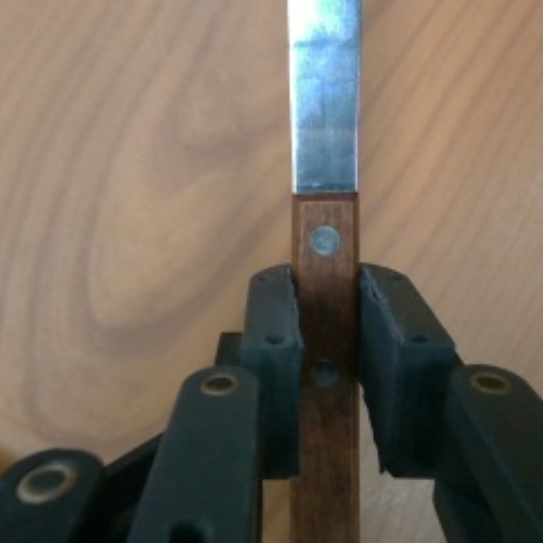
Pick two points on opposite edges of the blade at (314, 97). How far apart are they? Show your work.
True size ≈ 1.2 cm
Endpoints: (290, 97), (358, 97)
Apparent size = 358 - 290 = 68 px
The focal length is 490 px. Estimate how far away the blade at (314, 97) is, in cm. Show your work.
Distance from the camera = focal length · true size / apparent size = 490 · 1.2 / 68 = 8.6 cm
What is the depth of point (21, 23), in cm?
13.4
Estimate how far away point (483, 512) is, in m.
0.066
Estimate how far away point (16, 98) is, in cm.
13.4
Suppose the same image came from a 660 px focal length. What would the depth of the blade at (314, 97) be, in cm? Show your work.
Distance from the camera = focal length · true size / apparent size = 660 · 1.2 / 68 = 11.6 cm
